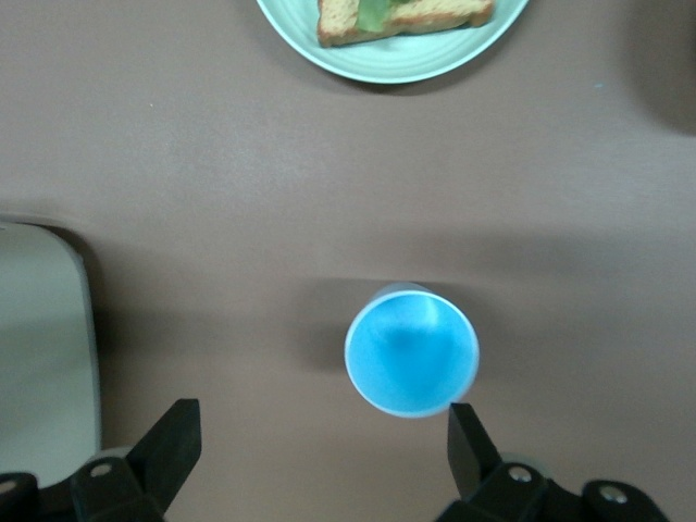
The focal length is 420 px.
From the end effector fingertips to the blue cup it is seventeen centimetres.
